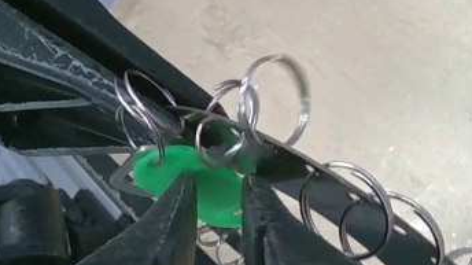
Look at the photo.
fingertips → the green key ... 1 cm
